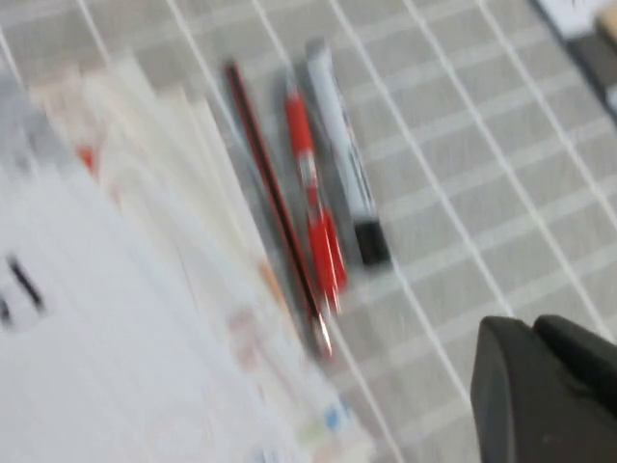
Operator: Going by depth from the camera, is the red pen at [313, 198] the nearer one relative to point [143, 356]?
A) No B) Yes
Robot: A) No
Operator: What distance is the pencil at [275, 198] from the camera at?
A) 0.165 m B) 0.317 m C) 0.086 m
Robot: B) 0.317 m
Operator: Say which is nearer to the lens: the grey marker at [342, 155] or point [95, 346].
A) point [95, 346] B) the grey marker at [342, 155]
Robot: A) point [95, 346]
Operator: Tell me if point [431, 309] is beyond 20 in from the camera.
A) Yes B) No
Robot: B) No
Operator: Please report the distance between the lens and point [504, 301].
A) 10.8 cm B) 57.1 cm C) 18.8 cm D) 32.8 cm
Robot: D) 32.8 cm
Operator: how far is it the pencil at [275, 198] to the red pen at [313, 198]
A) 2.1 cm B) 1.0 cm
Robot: A) 2.1 cm
